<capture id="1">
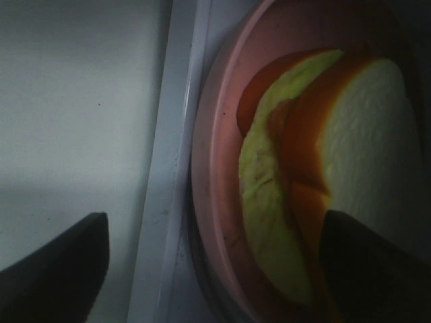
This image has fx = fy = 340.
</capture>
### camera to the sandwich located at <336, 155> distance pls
The sandwich located at <336, 155> sits about 0.156 meters away.

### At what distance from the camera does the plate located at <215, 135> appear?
Its depth is about 0.132 meters.

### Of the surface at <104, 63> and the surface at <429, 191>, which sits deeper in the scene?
The surface at <429, 191> sits farther back.

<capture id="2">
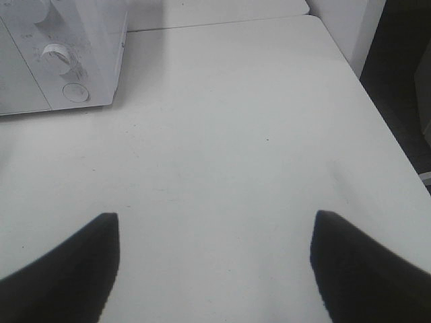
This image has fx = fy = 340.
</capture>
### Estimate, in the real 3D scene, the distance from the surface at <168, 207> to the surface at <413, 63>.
Approximately 1.787 meters.

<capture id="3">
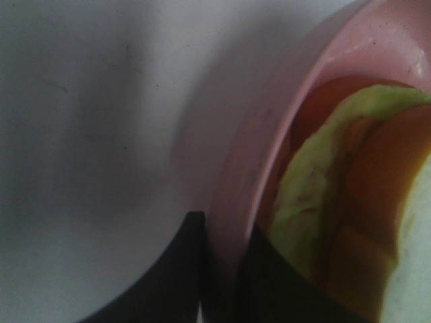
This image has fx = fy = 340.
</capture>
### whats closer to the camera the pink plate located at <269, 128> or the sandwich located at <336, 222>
The pink plate is nearer.

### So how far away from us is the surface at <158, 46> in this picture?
About 0.148 meters.

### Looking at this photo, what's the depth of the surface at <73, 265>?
Its depth is about 0.138 meters.

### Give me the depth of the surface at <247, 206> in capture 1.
Maybe 0.164 meters.

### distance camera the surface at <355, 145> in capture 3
Roughly 0.115 meters.

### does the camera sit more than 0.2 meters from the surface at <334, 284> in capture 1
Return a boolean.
False

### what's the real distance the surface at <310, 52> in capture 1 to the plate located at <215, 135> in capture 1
I get 0.094 meters.

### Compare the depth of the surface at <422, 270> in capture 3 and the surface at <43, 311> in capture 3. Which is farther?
That's the surface at <43, 311> in capture 3.

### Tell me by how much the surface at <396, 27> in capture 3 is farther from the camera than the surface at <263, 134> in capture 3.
0.062 meters behind.

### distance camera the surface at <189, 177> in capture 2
It's 0.445 meters away.

